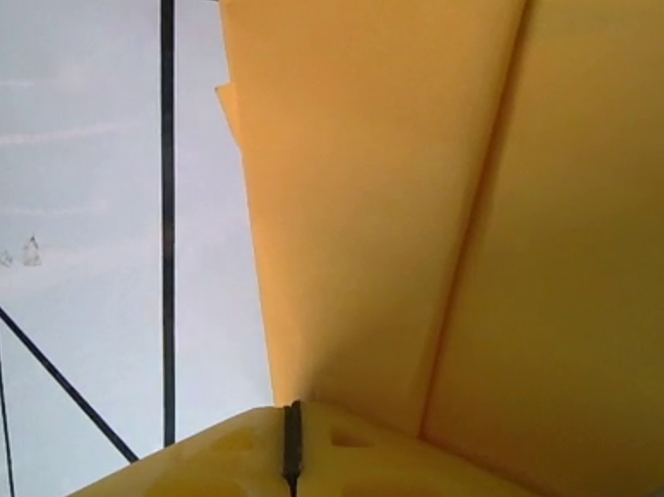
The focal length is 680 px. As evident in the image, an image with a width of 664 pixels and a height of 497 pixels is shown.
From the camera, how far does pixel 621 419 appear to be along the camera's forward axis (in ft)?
0.22

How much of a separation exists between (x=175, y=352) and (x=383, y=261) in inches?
2.24

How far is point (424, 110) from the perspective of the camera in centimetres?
7.1

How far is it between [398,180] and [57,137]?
9.3cm

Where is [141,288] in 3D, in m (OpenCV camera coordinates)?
(-0.036, 0.008, 0.127)

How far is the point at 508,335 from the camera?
72 millimetres

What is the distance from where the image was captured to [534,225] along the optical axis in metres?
0.07

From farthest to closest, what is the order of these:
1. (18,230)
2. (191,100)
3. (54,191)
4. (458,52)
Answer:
1. (18,230)
2. (54,191)
3. (191,100)
4. (458,52)

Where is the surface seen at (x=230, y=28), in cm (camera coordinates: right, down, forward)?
(-1.3, -2.9, 8.7)

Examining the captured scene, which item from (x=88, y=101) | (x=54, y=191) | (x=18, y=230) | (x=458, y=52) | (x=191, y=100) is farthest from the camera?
(x=18, y=230)

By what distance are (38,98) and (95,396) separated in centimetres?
6.9

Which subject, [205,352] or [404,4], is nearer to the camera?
[404,4]

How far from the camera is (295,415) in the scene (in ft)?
0.28

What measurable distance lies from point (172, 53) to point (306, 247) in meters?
0.04

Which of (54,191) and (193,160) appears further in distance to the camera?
(54,191)

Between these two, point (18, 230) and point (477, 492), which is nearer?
point (477, 492)

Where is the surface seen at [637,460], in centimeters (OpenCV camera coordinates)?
(2.8, 2.0, 6.6)

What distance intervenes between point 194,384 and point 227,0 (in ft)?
0.22

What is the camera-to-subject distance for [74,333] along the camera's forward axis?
15.7 cm

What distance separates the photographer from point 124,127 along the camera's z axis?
118mm

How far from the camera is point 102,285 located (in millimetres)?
140

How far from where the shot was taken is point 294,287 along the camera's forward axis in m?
0.09

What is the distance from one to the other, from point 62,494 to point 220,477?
14.1 centimetres
